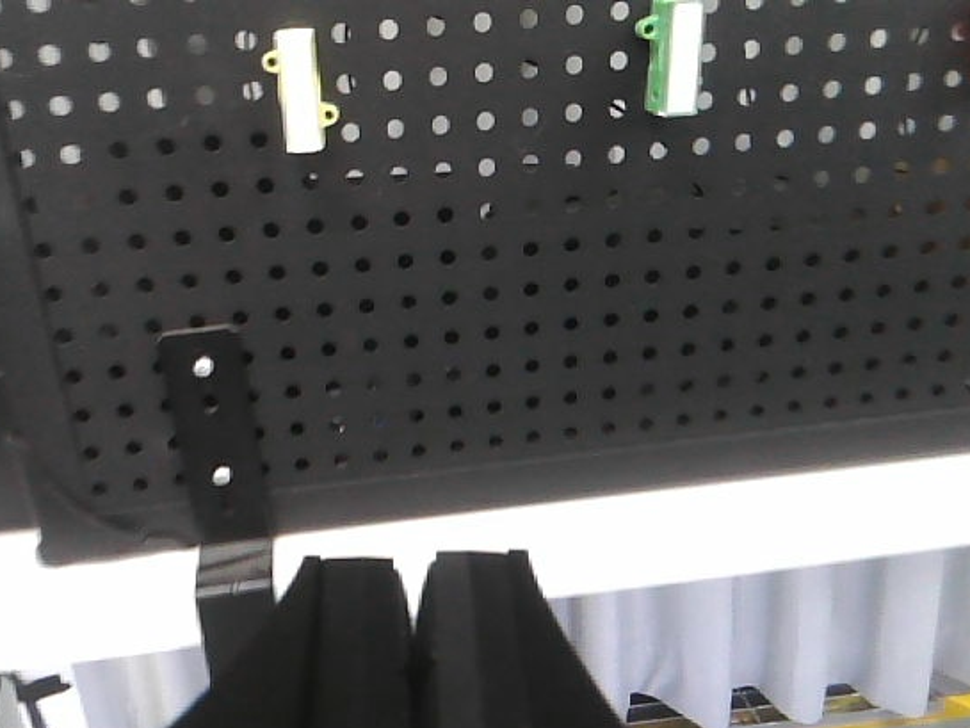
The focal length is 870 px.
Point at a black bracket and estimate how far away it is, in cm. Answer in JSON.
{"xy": [202, 360], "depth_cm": 33.2}
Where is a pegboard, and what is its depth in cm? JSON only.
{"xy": [522, 271], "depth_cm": 33.5}
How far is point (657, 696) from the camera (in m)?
1.11
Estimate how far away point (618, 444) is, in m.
0.37
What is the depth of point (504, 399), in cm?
35.6
